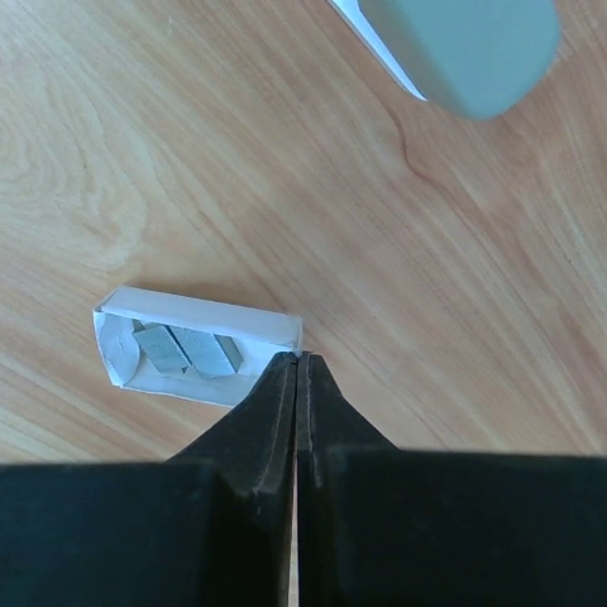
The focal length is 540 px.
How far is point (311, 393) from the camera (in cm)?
11.0
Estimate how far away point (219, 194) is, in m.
0.154
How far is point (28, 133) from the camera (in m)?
0.137
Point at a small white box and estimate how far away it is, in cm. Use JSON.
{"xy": [266, 331], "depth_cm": 15.1}
